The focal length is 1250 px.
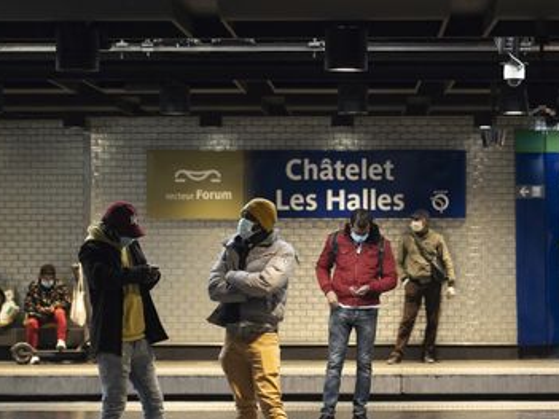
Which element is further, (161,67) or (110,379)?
(161,67)

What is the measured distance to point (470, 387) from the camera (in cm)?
1345

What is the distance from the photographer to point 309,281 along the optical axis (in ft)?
52.4

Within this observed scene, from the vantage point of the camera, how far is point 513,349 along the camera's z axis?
51.9 ft

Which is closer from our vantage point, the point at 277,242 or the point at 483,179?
the point at 277,242

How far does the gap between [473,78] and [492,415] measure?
10.3ft

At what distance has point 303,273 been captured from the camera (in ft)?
52.4

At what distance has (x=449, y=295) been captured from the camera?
47.7 feet

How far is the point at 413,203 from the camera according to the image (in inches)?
628

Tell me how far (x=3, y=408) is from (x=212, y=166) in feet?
15.7

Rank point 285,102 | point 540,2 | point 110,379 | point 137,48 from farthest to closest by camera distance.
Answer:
point 285,102 > point 137,48 > point 110,379 > point 540,2

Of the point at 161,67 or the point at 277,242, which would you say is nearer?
the point at 277,242

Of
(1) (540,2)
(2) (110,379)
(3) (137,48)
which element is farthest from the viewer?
(3) (137,48)

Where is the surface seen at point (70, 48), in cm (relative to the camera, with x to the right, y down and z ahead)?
(-107, -82, 657)

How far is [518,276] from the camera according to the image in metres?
15.9

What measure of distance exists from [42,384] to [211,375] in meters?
1.82

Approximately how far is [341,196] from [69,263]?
365 cm

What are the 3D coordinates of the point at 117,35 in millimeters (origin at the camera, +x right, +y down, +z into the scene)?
(-847, -908, 6682)

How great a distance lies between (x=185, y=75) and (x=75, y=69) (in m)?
5.00

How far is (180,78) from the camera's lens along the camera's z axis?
11769 millimetres

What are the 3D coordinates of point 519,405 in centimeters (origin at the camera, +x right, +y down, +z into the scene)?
(239, 195, 1230)

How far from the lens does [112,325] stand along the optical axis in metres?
7.78

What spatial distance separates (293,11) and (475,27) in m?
0.98
